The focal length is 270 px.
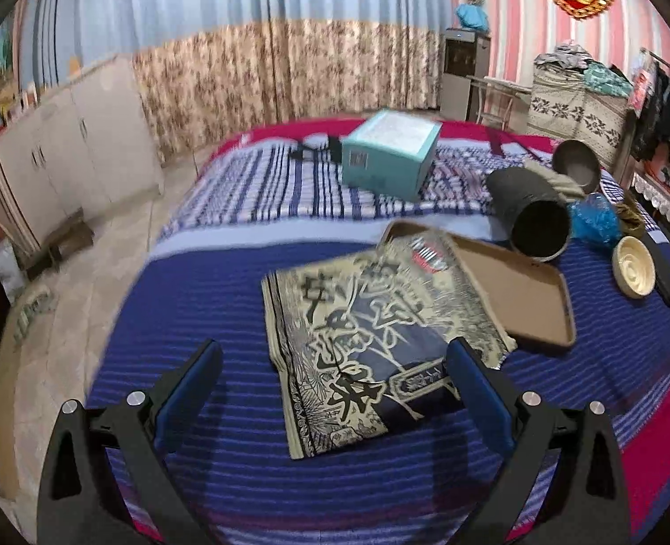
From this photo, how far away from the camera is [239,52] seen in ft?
4.68

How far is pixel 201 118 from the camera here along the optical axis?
1.65m

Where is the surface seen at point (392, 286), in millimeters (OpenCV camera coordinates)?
(29, 7, 136)

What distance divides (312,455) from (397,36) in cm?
286.2

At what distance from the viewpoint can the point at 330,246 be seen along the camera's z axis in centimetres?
18.5

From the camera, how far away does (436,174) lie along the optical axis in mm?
258

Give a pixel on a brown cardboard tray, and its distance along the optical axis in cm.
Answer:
(524, 294), 15.8 cm

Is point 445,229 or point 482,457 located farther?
point 445,229

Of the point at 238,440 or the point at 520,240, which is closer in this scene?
the point at 238,440

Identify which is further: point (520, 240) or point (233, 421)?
point (520, 240)

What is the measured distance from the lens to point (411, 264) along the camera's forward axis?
0.14 metres

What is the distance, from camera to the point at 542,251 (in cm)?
16.9

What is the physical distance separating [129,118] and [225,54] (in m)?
0.84

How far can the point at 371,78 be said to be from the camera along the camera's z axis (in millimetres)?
2045

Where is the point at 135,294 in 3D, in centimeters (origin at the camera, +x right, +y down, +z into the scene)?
(-14.6, 1.7, 16.2)

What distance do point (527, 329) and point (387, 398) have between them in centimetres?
10.6

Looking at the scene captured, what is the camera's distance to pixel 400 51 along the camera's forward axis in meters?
1.90

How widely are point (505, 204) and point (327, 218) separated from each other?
141 millimetres
